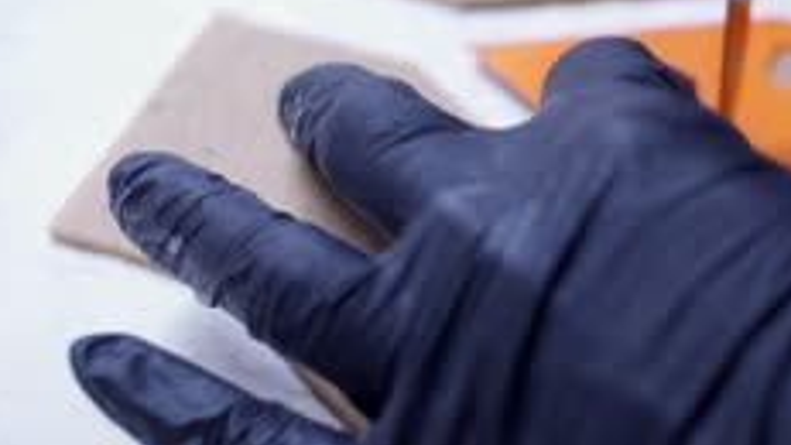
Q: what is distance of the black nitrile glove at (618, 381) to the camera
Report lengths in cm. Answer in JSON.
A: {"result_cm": 32.7}
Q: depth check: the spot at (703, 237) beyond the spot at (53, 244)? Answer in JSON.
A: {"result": false}
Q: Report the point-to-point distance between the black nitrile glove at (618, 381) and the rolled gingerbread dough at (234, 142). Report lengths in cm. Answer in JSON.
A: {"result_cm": 13.2}
